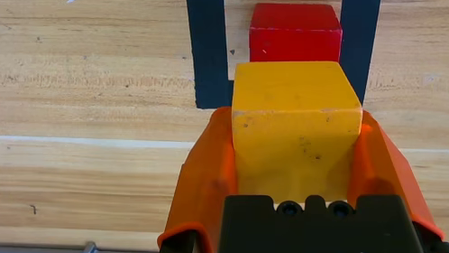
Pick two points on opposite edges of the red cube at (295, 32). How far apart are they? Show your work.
Actual size ≈ 3.9 cm
Opposite edges: (250, 32), (342, 33)
Size in pixels = √((342 - 250)² + (33 - 32)²) = 92 px
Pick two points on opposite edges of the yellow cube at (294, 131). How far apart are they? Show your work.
Actual size ≈ 4.2 cm
Opposite edges: (232, 131), (360, 131)
Size in pixels = 360 - 232 = 128 px
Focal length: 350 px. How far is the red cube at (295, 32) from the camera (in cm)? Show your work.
Distance = focal length × actual size / size in pixels = 350 × 3.9 / 92 = 14.8 cm
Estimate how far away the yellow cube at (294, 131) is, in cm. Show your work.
Distance = focal length × actual size / size in pixels = 350 × 4.2 / 128 = 11.5 cm
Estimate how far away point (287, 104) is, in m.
0.115
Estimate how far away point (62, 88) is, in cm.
21.6
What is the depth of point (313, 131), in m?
0.116
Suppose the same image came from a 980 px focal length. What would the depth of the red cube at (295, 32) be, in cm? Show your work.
Distance = focal length × actual size / size in pixels = 980 × 3.9 / 92 = 41.5 cm
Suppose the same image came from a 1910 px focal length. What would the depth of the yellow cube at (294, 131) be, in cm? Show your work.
Distance = focal length × actual size / size in pixels = 1910 × 4.2 / 128 = 62.7 cm
